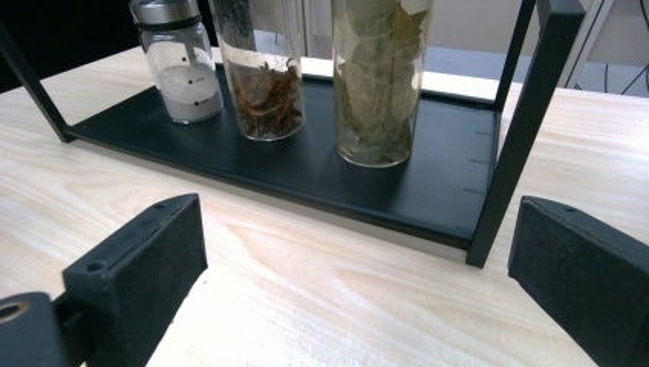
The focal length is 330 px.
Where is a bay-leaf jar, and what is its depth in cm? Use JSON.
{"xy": [380, 26], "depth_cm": 19.7}
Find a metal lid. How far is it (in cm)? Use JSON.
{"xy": [152, 17], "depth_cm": 27.2}
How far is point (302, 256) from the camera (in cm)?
20.9
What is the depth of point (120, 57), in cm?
54.6
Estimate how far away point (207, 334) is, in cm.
17.1
